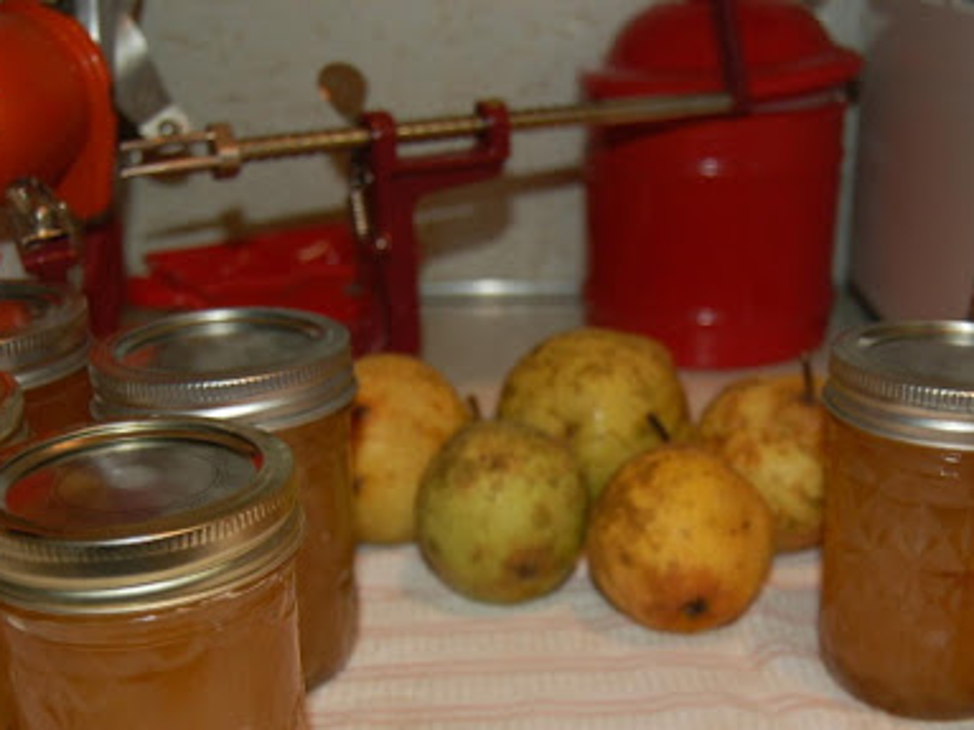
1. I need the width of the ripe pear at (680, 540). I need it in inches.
2.1 inches
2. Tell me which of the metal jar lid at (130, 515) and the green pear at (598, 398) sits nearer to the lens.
The closer one is the metal jar lid.
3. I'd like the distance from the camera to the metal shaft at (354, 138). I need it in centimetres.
Roughly 64.2 centimetres from the viewpoint.
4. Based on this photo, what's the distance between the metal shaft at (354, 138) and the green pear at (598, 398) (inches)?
Approximately 5.0 inches.
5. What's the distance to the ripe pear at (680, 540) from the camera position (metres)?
Around 0.538 metres.
